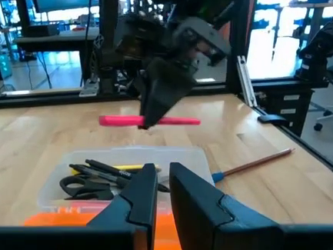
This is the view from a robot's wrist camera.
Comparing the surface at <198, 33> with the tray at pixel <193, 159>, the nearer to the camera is the surface at <198, 33>.
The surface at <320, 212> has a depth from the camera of 13.0 inches.
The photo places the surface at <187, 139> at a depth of 19.8 inches.
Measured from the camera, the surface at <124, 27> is 11.8 inches away.
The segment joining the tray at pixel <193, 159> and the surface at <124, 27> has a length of 9.3 inches.
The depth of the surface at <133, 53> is 12.6 inches.
